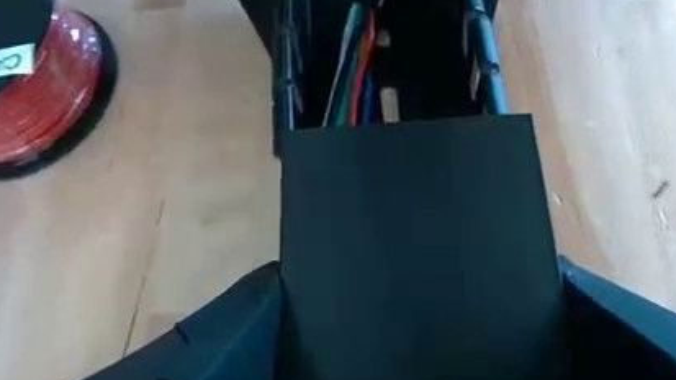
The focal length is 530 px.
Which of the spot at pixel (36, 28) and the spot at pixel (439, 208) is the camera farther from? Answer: the spot at pixel (36, 28)
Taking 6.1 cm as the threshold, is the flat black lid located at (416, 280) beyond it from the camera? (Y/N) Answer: Y
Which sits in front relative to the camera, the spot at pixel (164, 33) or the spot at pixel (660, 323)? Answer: the spot at pixel (660, 323)
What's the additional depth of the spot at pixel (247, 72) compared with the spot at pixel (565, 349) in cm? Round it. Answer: 9 cm
